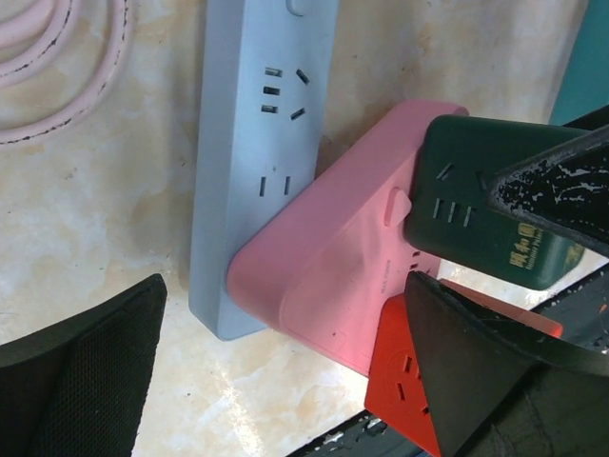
Left or right: where is the dark green socket cube at column 475, row 147 relative to the jaws?
right
How far does the pink adapter at column 324, row 266 lie from the point of view of this shot? Answer in cm. Roughly is fine. Say it as you would aloud.
fifteen centimetres
How far forward until the jaws are level with the dark green socket cube at column 475, row 147? Answer in cm. Roughly is fine. Say it as you would aloud.
four centimetres
